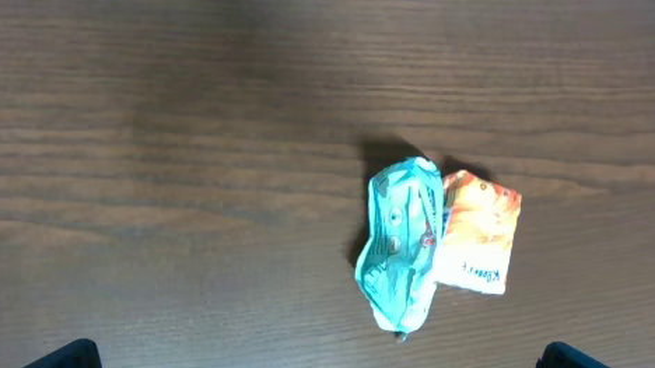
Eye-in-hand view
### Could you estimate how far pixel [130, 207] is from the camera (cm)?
The camera is 27.8 cm from pixel [130, 207].

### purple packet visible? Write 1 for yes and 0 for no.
0

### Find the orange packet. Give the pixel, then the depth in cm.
[479, 231], 29.9 cm

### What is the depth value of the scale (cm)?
I can't find the scale in this picture.

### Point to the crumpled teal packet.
[399, 246]

